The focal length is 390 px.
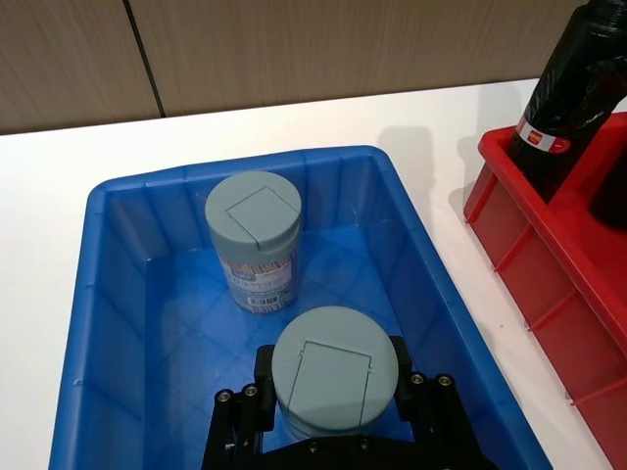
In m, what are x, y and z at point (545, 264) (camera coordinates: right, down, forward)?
(0.136, 0.021, 0.227)

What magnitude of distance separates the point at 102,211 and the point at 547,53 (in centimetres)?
47.9

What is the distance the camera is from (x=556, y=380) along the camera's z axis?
0.761 feet

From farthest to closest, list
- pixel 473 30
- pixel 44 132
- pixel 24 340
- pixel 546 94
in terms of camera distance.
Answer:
pixel 473 30 > pixel 44 132 > pixel 24 340 > pixel 546 94

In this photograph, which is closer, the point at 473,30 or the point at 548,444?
the point at 548,444

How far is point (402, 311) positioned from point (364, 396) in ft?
0.296

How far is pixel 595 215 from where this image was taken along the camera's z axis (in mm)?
308

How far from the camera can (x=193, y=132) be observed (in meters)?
0.360

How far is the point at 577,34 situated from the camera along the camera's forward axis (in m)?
0.187

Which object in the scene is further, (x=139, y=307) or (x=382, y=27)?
(x=382, y=27)

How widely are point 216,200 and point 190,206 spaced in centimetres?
5.3

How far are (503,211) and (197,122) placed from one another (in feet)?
0.914

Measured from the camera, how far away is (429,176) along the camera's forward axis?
33.9 centimetres

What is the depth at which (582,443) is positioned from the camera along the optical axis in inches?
8.34

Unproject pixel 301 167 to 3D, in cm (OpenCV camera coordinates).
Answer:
(-0.9, -3.8, 23.6)

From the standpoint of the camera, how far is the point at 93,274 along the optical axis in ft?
0.582

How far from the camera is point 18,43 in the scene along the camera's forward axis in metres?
0.298
